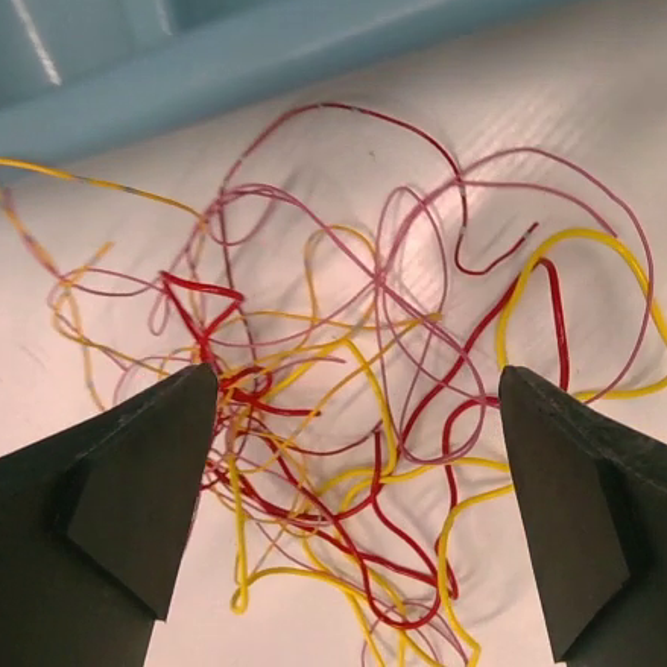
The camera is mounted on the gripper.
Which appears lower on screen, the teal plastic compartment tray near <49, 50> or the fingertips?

The fingertips are lower in the frame.

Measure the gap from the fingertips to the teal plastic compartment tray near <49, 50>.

The gap from the gripper tips to the teal plastic compartment tray near <49, 50> is around 200 mm.

